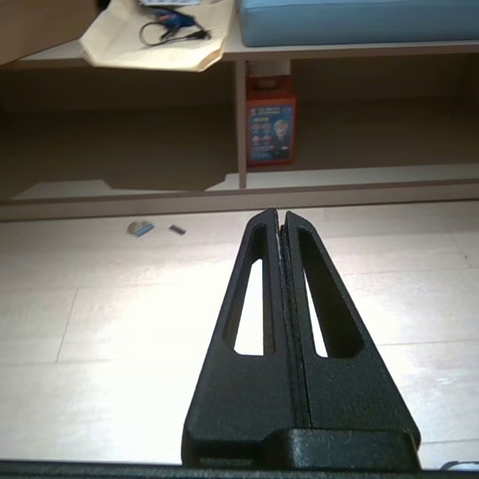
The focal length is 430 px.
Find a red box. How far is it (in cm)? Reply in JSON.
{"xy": [271, 98], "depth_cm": 110.7}
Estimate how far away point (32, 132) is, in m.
1.369
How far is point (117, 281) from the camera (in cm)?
101.2
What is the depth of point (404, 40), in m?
0.934
